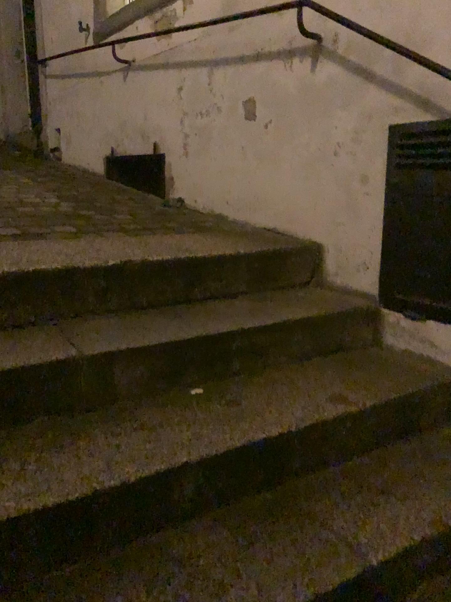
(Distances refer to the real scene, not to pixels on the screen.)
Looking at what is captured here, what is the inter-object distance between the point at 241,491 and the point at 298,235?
3.69 ft

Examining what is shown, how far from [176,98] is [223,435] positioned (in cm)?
203

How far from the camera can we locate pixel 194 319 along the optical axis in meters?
1.55

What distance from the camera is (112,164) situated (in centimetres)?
333

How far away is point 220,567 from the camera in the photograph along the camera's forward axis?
101 cm

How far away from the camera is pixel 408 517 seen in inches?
46.3

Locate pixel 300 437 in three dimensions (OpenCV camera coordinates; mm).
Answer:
(197, 370, 1291)

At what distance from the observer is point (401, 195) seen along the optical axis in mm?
1624

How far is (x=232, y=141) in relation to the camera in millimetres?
2320

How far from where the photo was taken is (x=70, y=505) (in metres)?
0.97

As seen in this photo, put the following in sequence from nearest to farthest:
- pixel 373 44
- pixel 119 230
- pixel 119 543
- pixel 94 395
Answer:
1. pixel 119 543
2. pixel 94 395
3. pixel 373 44
4. pixel 119 230

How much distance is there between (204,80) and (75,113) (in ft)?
5.71

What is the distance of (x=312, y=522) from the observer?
1.15 meters

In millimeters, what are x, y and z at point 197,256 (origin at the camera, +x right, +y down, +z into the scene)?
(-93, -129, 1698)

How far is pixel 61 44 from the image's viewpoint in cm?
395

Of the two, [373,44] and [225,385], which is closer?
[225,385]

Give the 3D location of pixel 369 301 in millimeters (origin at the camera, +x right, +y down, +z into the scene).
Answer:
(520, 24, 1796)

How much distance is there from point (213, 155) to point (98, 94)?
4.74 ft

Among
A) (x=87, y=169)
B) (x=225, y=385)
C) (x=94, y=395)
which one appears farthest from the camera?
(x=87, y=169)

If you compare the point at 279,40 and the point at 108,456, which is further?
the point at 279,40

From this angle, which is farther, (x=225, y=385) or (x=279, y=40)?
(x=279, y=40)

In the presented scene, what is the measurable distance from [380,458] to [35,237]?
4.43ft

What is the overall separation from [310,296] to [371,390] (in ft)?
1.54
